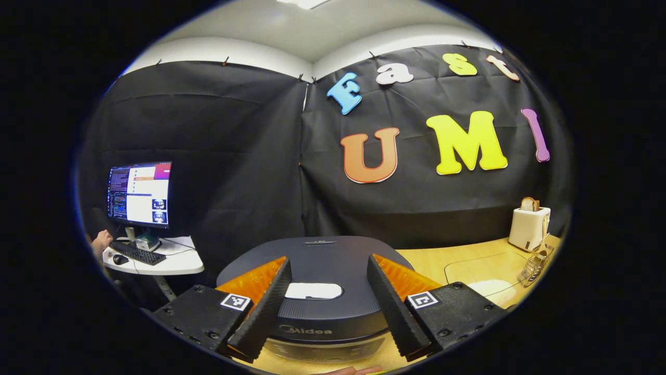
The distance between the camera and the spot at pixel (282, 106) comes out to 37.9 in.
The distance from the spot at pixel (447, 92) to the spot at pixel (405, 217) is 27.8 in.
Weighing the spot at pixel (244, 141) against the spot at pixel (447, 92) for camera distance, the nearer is the spot at pixel (447, 92).
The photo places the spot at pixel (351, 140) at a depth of 33.5 in.
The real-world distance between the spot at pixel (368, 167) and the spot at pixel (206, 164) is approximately 32.4 in.
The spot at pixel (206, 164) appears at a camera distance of 26.5 in.
